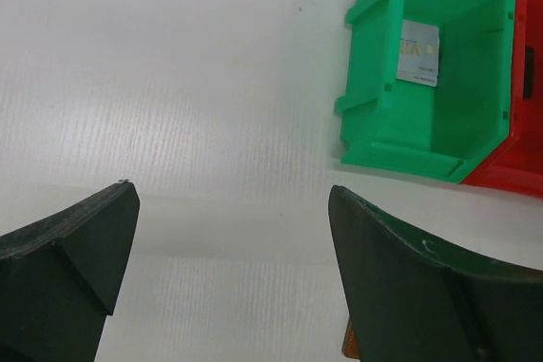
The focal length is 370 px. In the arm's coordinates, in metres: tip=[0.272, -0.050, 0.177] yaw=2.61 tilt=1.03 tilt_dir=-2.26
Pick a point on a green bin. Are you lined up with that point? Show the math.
Green bin: pixel (402, 125)
Going straight down, the gripper lands at: (189, 191)
Offset right in the picture ~ 0.207 m
Offset up in the picture ~ 0.065 m
Picture right, in the arm's axes = (cos(yaw), sin(yaw)) = (cos(2.61), sin(2.61)) = (-0.862, 0.507)
Picture up, in the arm's axes = (-sin(yaw), cos(yaw)) = (-0.507, -0.862)
Move = offset right * picture right + offset up * picture up = 0.207 * (-0.862, 0.507) + 0.065 * (-0.507, -0.862) = (-0.211, 0.049) m
Goal = tip + move = (0.272, -0.050) + (-0.211, 0.049) = (0.061, -0.001) m
Length of the move = sqrt((-0.211)**2 + 0.049**2) = 0.217 m
Lined up (within 0.02 m)? 0.217 >= 0.02, so no
